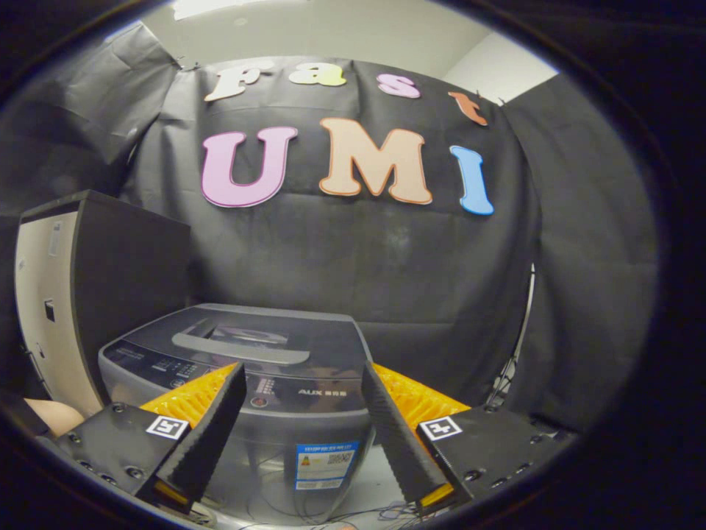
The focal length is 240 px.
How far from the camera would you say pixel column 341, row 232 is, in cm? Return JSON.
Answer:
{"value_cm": 63.2}
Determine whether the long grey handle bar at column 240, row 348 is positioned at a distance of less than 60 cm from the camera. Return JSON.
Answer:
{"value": true}
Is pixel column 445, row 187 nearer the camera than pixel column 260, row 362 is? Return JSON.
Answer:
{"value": false}
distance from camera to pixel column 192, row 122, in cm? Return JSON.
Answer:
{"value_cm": 57.0}
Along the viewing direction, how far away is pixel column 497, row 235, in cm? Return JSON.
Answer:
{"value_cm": 73.6}
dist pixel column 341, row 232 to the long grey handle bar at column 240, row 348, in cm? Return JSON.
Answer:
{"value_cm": 43.6}
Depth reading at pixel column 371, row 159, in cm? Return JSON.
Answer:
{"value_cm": 62.9}
